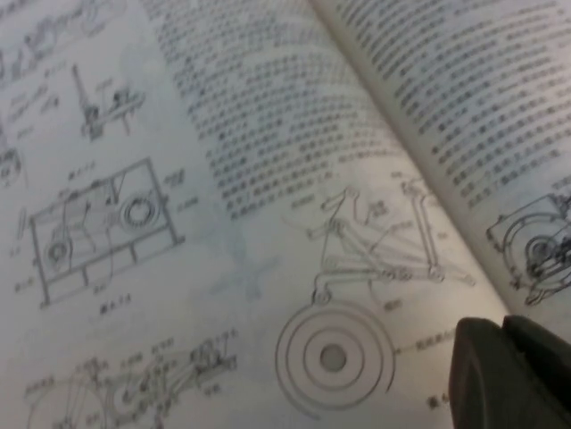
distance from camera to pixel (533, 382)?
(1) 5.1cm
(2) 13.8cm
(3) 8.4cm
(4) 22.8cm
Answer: 3
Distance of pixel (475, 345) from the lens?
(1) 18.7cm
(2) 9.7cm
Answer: 2
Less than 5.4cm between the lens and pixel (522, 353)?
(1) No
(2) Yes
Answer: 1
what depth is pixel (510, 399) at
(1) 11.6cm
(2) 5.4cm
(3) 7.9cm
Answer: 3
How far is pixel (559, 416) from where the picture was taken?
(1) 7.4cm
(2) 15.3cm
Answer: 1
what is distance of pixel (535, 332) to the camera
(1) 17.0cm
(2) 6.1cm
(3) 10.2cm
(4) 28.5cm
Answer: 3
